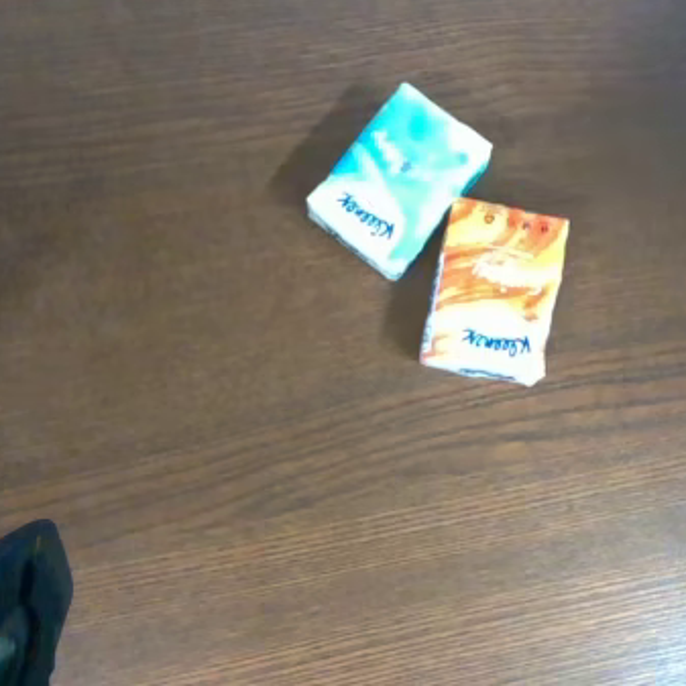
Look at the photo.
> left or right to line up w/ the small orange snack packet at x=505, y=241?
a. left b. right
b. right
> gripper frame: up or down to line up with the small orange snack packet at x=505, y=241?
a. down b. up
a. down
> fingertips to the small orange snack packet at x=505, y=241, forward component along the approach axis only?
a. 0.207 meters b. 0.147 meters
a. 0.207 meters
